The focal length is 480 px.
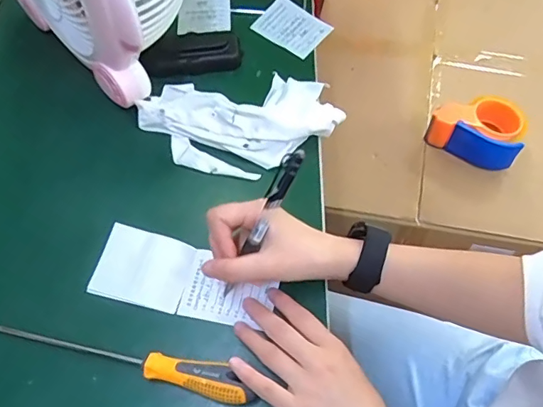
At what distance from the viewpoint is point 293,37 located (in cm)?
60.1

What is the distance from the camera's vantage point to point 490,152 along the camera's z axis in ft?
2.245

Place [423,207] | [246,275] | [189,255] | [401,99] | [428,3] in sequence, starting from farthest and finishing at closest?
[428,3], [401,99], [423,207], [189,255], [246,275]

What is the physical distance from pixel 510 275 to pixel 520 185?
1.104 feet

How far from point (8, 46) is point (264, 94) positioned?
0.304 meters

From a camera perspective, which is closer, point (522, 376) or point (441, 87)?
point (522, 376)

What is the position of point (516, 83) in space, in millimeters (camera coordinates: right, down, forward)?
(418, -205, 792)

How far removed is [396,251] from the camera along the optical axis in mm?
426

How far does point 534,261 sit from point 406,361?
9.25 inches

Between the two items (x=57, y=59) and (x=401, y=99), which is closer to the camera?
(x=57, y=59)

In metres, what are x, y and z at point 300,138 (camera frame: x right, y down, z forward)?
(0.033, -0.069, 0.516)

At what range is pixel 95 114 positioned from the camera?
0.541 metres

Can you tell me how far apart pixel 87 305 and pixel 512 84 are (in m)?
0.739

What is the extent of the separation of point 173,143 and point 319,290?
0.229 metres

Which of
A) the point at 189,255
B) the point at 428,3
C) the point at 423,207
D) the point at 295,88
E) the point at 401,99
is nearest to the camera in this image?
the point at 189,255

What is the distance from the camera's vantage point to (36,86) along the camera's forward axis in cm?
56.0

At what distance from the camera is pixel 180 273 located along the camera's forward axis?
1.487 ft

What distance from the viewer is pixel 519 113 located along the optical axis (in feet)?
2.355

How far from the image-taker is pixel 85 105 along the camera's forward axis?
0.546m

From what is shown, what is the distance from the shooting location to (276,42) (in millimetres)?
603

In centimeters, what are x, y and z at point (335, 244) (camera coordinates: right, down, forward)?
(5.8, 3.7, 42.2)

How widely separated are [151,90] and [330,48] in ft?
1.220

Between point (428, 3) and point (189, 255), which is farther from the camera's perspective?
point (428, 3)
